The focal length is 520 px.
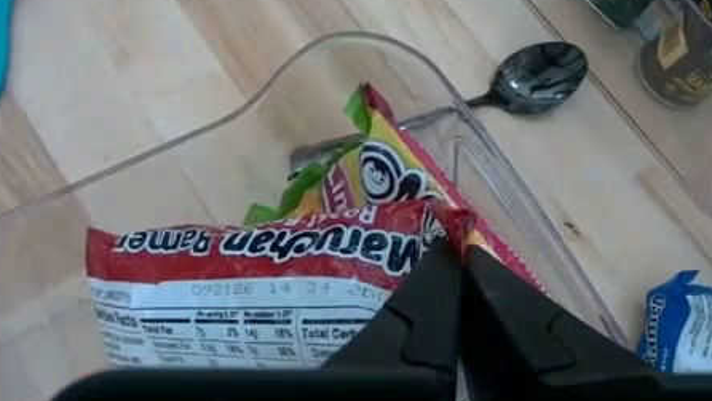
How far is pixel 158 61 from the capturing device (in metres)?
0.269

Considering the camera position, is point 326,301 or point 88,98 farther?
point 88,98

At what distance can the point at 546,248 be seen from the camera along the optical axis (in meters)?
0.261

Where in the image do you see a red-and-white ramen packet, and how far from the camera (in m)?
(267, 285), 0.131 m

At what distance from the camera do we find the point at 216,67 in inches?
10.68

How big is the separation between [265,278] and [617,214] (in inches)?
8.50

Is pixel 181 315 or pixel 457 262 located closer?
pixel 457 262

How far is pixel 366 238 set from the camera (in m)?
0.126

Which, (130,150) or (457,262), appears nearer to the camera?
(457,262)

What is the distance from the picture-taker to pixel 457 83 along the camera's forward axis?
284mm

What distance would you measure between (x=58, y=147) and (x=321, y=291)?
18.6 cm

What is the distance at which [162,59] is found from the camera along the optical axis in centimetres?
26.9

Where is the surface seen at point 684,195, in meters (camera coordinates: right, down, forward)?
(0.188, -0.002, 0.279)

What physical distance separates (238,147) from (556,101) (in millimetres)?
169

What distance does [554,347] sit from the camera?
6.2cm

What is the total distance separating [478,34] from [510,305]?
25.4 centimetres

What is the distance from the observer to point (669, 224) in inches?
10.74

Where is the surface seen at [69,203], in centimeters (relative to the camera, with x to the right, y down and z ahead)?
(-12.7, 0.1, 24.4)
